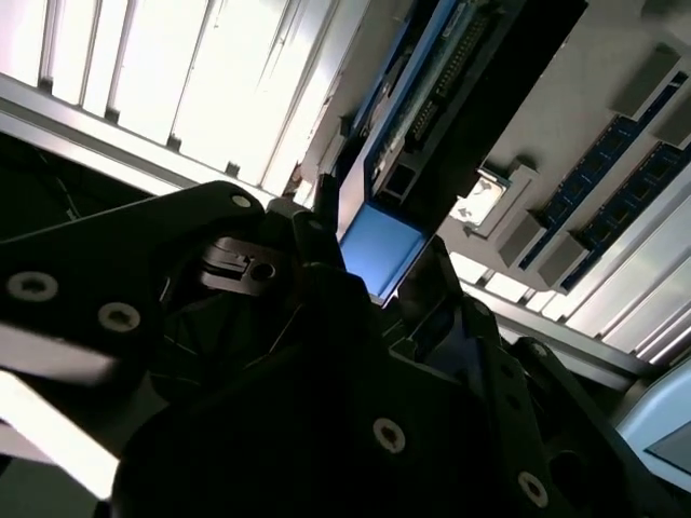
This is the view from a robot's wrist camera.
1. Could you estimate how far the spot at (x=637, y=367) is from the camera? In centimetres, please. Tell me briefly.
36.8 cm from the camera.
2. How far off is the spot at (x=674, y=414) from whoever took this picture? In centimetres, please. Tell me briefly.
34.7 cm, roughly.
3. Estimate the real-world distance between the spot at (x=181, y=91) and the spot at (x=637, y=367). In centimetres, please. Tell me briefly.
About 41.9 cm, straight-line.
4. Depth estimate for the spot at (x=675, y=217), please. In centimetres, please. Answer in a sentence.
The depth is 29.5 cm.
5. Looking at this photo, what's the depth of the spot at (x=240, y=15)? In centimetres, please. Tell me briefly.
Approximately 23.6 cm.
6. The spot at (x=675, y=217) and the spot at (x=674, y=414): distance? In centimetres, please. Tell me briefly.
Best guess: 17.1 cm.
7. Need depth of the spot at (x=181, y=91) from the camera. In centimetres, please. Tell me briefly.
Close to 25.6 cm.
